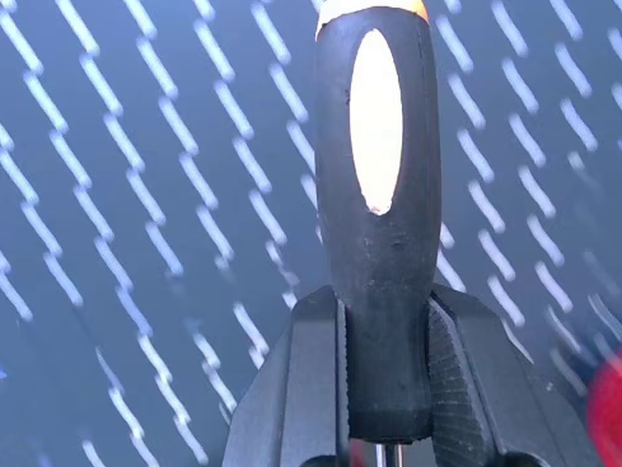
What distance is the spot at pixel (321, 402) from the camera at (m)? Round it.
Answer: Roughly 0.06 metres.
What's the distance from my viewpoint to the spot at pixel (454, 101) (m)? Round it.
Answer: Roughly 0.18 metres.
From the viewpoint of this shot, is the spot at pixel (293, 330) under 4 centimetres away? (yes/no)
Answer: No.
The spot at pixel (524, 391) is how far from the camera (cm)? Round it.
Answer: Roughly 6 centimetres.
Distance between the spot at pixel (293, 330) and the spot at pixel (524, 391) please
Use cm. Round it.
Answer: Roughly 3 centimetres.
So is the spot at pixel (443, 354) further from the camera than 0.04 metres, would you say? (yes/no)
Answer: Yes.
